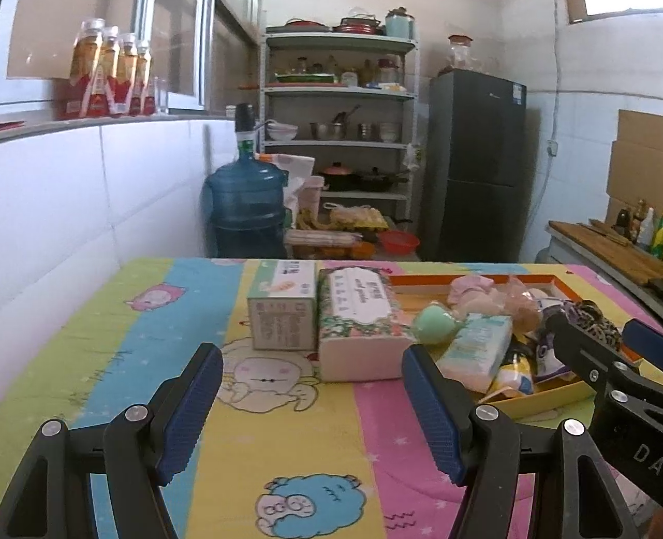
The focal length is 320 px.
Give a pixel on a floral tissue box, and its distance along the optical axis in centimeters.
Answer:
[360, 324], 27.2 centimeters

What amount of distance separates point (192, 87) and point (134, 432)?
132.0 cm

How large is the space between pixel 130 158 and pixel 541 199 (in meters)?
2.262

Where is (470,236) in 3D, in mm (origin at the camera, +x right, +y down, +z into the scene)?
(930, -217, 1986)

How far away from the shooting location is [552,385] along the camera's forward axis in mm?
260

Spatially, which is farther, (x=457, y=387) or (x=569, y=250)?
(x=569, y=250)

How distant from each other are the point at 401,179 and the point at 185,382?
6.979 ft

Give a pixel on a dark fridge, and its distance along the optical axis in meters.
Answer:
(476, 164), 1.787 meters

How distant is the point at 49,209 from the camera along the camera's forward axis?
0.997ft

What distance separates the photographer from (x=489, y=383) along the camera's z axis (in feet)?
0.798

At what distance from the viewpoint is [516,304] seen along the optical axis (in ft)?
0.920

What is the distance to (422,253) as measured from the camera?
7.446 feet

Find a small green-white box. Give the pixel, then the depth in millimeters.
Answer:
(282, 311), 300 millimeters

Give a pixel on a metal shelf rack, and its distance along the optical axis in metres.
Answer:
(338, 143), 1.953 metres

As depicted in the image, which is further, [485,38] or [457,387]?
[485,38]

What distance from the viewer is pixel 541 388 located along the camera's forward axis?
0.853 feet

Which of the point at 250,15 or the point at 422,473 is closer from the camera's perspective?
the point at 422,473

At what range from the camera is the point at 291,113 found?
2067 mm

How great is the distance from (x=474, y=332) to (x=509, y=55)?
8.858 ft

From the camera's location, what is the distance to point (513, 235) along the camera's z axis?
201.6cm

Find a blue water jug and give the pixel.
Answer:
(244, 205)

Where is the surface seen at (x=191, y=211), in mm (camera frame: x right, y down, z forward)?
(-412, -171, 873)
